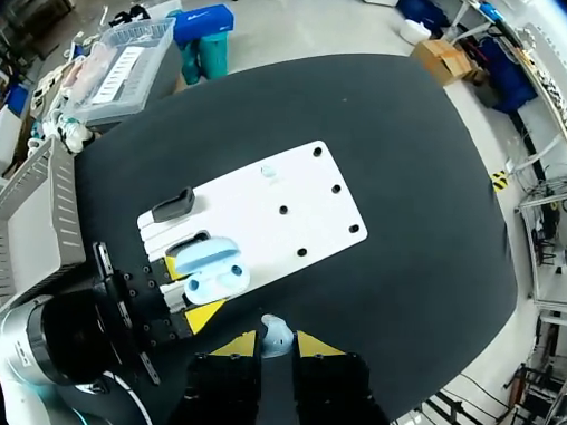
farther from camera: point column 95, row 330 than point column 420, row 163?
No
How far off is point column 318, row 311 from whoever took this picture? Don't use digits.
Three hundred millimetres
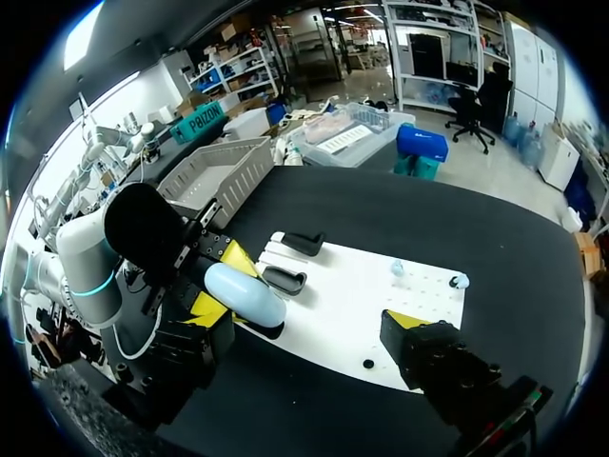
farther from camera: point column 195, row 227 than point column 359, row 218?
No
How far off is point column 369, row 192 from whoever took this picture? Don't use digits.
Three hundred forty-one millimetres
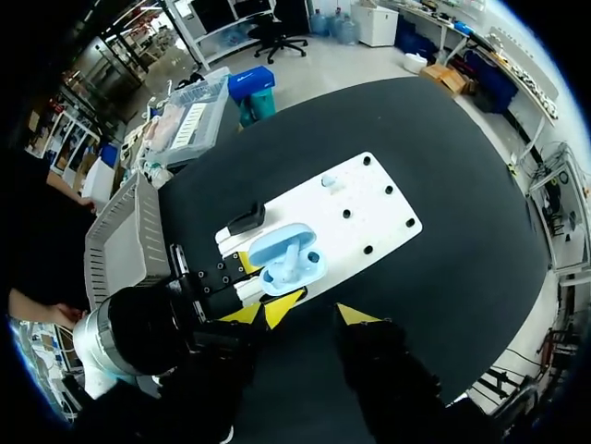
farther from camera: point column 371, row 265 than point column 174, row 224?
No
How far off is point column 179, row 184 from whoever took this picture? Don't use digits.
Three hundred fifty-eight millimetres
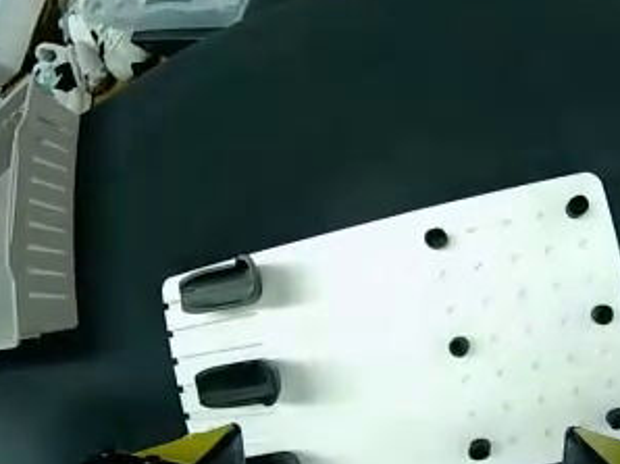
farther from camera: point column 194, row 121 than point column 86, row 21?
No
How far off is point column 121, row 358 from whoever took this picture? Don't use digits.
Three hundred thirty-five millimetres
